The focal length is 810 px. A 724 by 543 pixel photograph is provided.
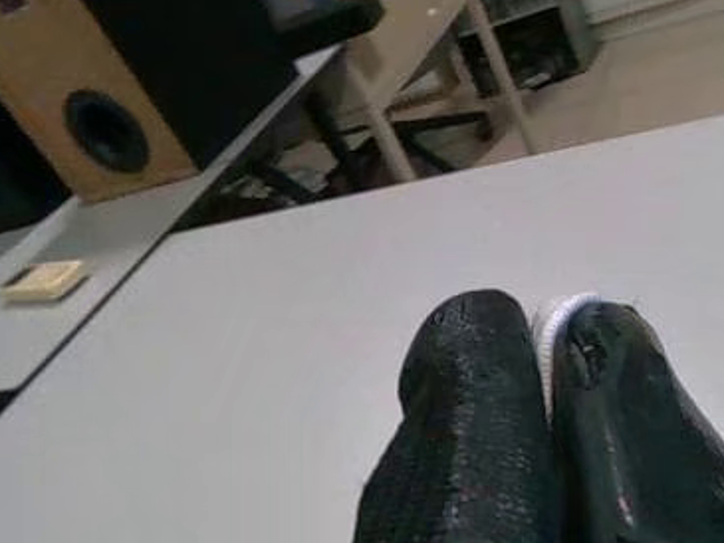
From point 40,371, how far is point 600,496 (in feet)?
2.52

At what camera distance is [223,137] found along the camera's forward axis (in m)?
1.00

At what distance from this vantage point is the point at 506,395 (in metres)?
0.07

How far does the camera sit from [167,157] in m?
0.97

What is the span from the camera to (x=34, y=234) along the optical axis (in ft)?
3.53

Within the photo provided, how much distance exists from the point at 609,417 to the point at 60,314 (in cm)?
83.2

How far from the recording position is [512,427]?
0.224ft

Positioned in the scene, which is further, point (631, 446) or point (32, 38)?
point (32, 38)

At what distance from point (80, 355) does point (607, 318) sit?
719mm

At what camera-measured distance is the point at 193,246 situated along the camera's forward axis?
2.676 ft

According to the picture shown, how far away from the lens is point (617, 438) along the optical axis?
6.5 cm

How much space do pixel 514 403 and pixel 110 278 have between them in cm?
81.7

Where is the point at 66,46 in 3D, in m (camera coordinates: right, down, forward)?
(-0.320, -0.246, 0.926)

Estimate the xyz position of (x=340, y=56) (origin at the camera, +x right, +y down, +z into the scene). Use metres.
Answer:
(-0.031, -0.314, 1.196)

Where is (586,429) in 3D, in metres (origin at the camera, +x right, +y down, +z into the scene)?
(0.019, 0.014, 0.068)

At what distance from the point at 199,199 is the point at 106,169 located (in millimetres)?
176

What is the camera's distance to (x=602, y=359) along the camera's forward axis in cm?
7.5

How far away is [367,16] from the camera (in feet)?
3.78

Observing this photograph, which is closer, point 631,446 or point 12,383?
point 631,446

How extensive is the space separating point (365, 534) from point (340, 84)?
119.9 cm
